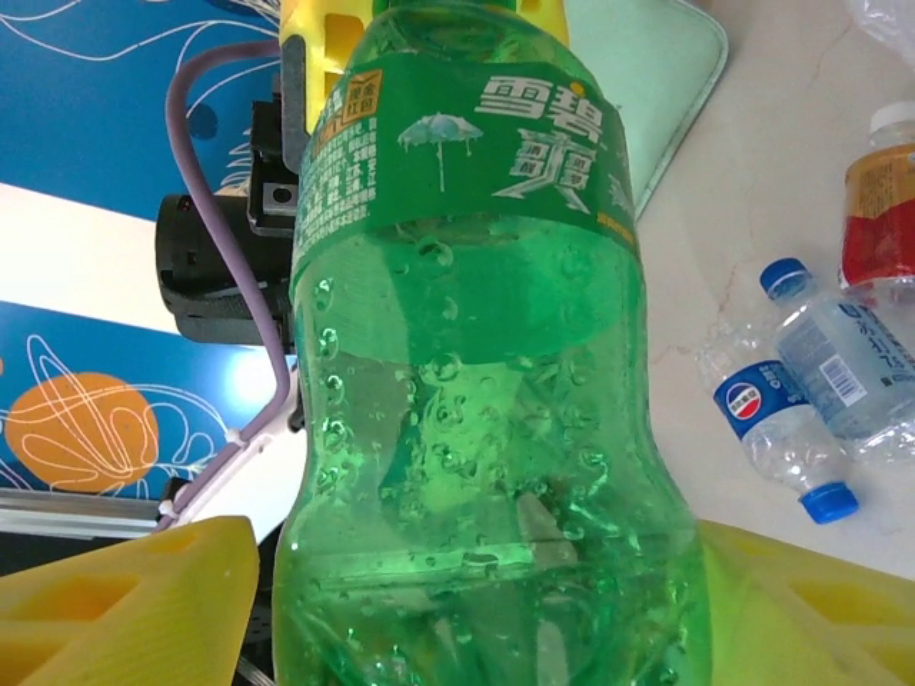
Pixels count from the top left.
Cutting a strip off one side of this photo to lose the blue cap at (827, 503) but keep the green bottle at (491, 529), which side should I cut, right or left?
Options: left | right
right
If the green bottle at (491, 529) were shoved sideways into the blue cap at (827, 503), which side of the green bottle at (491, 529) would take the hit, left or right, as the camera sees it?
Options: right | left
right
